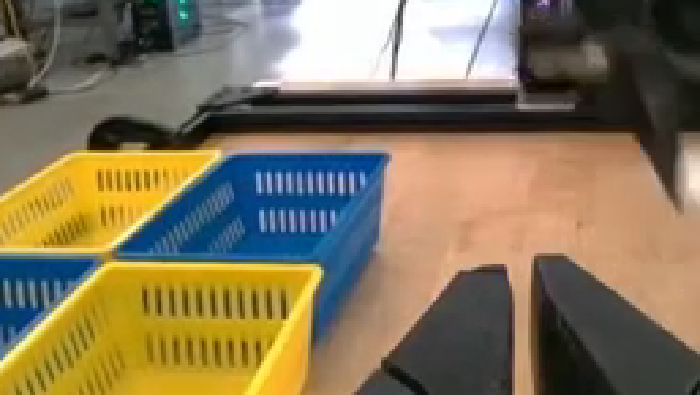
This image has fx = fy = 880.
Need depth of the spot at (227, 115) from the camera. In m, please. approximately 0.827 metres
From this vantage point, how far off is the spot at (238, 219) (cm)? approximately 59.2 centimetres
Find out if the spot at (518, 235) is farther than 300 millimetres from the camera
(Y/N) Y
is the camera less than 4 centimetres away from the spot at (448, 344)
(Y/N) N
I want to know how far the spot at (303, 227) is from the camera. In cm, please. approximately 58.9 centimetres
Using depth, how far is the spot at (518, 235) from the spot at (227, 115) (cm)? approximately 36.0 centimetres
